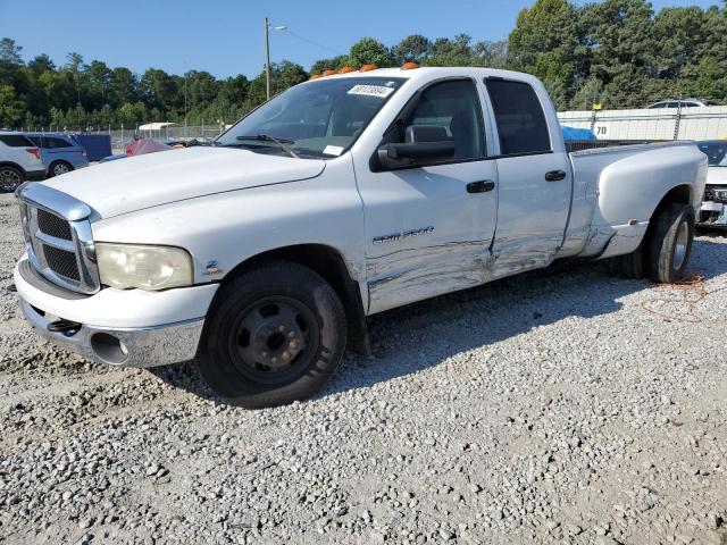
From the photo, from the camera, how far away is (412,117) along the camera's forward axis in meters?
3.81

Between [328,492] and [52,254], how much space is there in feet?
6.36

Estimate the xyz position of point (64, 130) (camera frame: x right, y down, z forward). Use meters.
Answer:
(-34.33, -16.35, 68.12)

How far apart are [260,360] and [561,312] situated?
2890mm

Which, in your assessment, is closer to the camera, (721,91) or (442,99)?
(442,99)

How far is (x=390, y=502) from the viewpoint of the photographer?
256 cm

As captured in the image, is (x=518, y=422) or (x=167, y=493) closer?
(x=167, y=493)

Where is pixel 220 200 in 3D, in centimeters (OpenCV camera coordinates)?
(-73, -37, 303)

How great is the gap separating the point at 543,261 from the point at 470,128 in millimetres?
1271

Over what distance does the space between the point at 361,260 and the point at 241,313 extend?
79cm

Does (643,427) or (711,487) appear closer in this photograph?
(711,487)

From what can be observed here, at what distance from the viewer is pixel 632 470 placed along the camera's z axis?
2.81 meters

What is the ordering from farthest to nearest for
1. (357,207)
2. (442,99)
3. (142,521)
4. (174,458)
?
(442,99) → (357,207) → (174,458) → (142,521)

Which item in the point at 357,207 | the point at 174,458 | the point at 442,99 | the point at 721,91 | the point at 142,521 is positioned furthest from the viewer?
the point at 721,91

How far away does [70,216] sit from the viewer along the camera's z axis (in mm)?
2881

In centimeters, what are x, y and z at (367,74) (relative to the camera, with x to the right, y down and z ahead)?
(3, -142, 425)

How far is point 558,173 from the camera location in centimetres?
453

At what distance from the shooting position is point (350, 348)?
385 cm

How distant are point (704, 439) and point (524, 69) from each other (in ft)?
270

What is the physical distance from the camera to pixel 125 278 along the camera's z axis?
2.84 m

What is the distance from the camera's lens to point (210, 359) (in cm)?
310

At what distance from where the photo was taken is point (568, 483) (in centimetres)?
272

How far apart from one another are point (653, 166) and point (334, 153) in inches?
133
